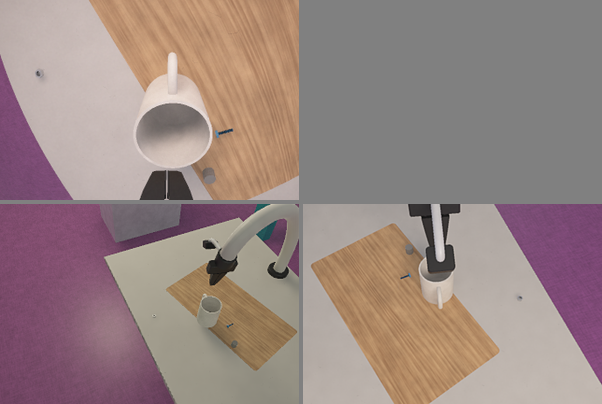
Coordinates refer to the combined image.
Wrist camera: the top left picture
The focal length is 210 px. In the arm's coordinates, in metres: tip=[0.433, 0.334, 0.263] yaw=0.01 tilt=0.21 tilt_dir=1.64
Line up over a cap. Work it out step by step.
Cap: at (209, 175)
Going straight down, the gripper lands at: (169, 84)
Error right in the image ≈ 0.070 m
Error up in the image ≈ -0.149 m
Image right, in the arm's axes = (cos(yaw), sin(yaw)) = (cos(0.01), sin(0.01)) = (1.000, 0.010)
Image up, in the arm's axes = (-sin(yaw), cos(yaw)) = (-0.010, 1.000)
Move = error right * image right + error up * image up = 0.070 * (1.000, 0.010) + (-0.149) * (-0.010, 1.000) = (0.071, -0.148) m
Goal = tip + move = (0.433, 0.334) + (0.071, -0.148) = (0.504, 0.186) m
Length of the move = sqrt(0.071^2 + (-0.148)^2) = 0.164 m
Already lined up (within 0.02 m)? 0.164 >= 0.02, so no
